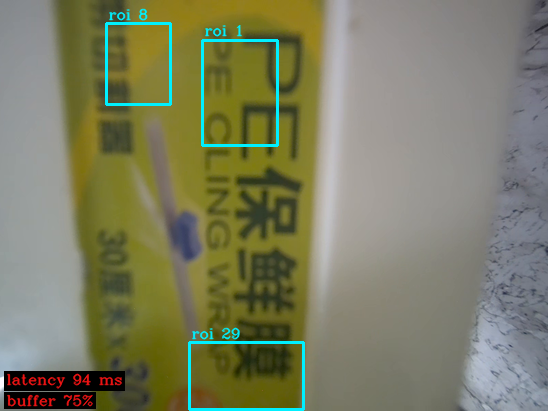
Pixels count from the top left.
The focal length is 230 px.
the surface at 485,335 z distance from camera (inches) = 8.6
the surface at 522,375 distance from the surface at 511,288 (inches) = 2.3
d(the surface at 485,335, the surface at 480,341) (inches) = 0.3
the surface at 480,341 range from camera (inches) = 8.7
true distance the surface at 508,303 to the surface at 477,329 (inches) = 1.3
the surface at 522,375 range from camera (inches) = 7.8
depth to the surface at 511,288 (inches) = 8.3
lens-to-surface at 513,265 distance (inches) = 8.4
